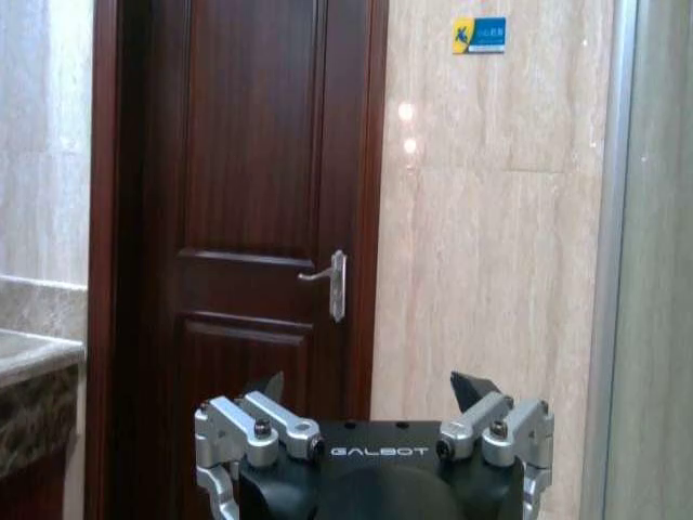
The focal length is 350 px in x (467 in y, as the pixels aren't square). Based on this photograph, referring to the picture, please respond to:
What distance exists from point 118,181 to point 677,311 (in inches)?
55.92

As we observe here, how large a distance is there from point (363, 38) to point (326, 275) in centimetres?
47.4

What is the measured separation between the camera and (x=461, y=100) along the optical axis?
33.87 inches

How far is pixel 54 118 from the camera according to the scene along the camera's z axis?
104.4 cm

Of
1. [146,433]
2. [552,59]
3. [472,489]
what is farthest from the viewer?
[146,433]

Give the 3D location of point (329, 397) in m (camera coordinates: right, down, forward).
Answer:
(-0.061, 0.286, 1.013)

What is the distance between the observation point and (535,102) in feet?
2.737

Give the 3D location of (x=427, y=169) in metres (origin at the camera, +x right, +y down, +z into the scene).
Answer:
(0.188, -0.174, 0.873)

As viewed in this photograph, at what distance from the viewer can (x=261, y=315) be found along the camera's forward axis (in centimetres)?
104.6

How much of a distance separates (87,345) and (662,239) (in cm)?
146.9

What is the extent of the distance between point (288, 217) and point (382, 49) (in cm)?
42.2

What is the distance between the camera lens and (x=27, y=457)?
902 mm

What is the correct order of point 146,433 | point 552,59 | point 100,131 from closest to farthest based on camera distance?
point 552,59 → point 100,131 → point 146,433

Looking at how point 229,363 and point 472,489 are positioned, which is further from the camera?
point 229,363

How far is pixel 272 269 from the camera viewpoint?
1.039 metres

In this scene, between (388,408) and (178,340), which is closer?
(388,408)

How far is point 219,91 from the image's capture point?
41.70 inches

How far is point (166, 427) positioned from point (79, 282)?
1.348 ft

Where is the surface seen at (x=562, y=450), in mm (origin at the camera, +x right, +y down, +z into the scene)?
(494, 327, 823)

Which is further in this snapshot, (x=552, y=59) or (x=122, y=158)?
(x=122, y=158)

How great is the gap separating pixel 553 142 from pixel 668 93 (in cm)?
23.2

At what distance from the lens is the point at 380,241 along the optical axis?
89.2 cm

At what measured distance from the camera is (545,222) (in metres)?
0.830
